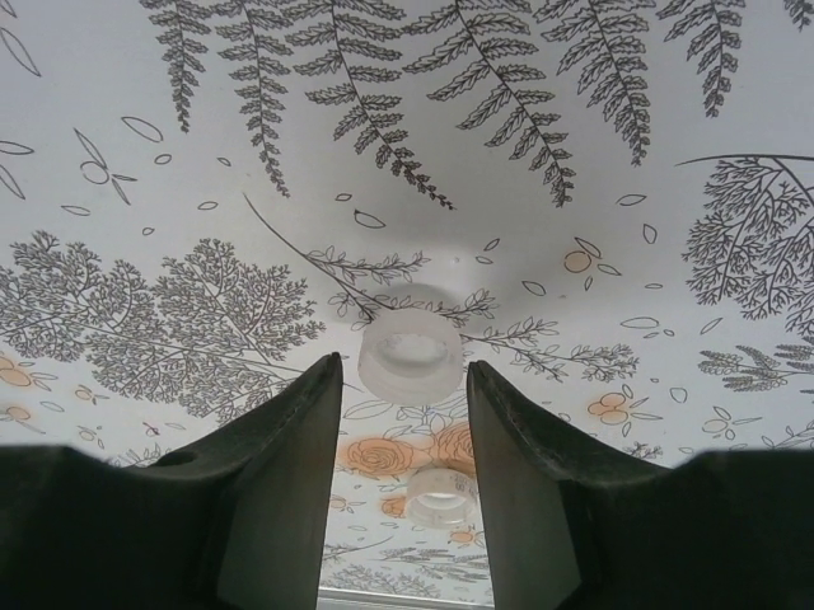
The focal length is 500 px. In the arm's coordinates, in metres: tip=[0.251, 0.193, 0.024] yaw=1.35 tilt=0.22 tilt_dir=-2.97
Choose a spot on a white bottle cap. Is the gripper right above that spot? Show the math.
White bottle cap: pixel (411, 356)
Going straight down, the gripper lands at: (406, 345)
Gap right in the picture ≈ 0.001 m
Gap up in the picture ≈ -0.005 m
Picture right, in the arm's axes = (cos(yaw), sin(yaw)) = (cos(1.35), sin(1.35)) = (0.219, 0.976)
Picture up, in the arm's axes = (-sin(yaw), cos(yaw)) = (-0.976, 0.219)
Move = gap right × picture right + gap up × picture up = 0.001 × (0.219, 0.976) + (-0.005) × (-0.976, 0.219) = (0.005, 0.000) m
New position = tip + move = (0.251, 0.193) + (0.005, 0.000) = (0.256, 0.193) m
Distance to move = √(0.005² + 0.000²) = 0.005 m
Lined up (within 0.02 m)? 0.005 < 0.02, so yes
